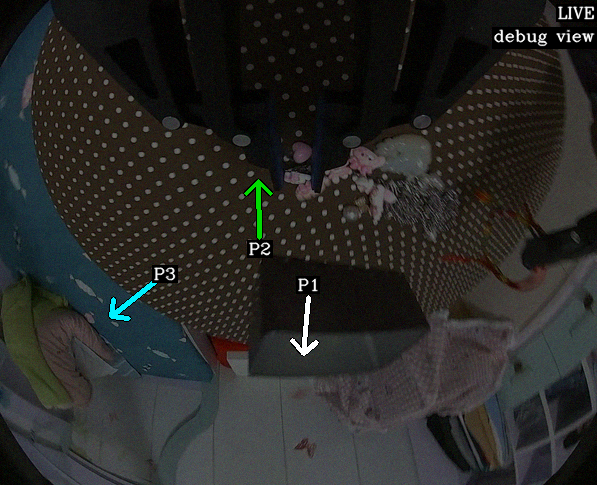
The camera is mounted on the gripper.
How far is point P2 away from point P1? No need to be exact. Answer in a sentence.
I'd say 7 inches.
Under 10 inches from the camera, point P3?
no
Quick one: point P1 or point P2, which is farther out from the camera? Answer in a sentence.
My answer is point P1.
